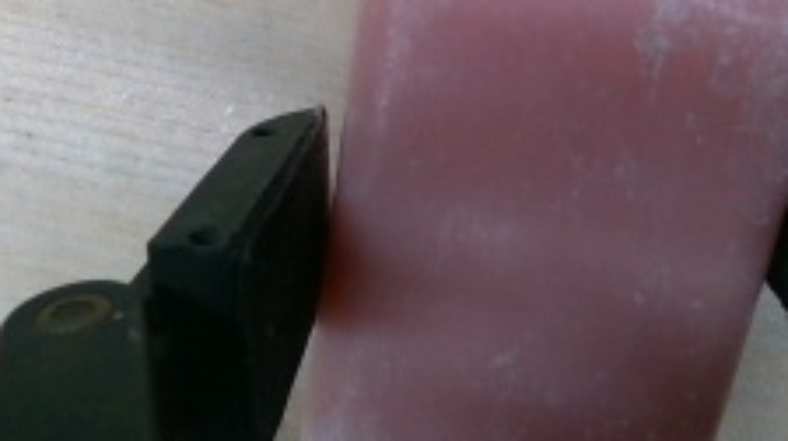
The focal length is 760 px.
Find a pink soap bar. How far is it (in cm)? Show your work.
Location: (597, 54)
Edges: (337, 181), (767, 258)
Apparent size = sqrt((767 - 337)^2 + (258 - 181)^2) = 437 px
Physical size ≈ 4.5 cm
Distance from the camera = focal length * physical size / apparent size = 760 * 4.5 / 437 = 7.8 cm
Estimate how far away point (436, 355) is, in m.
0.08
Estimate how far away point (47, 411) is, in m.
0.05
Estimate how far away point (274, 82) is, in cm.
11.4
